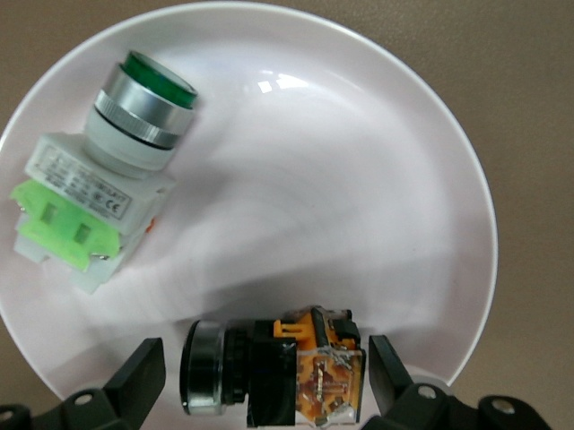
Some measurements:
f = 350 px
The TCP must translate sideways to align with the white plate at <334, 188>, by 3 cm right.
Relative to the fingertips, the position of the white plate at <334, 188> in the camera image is higher.
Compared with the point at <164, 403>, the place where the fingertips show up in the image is higher.
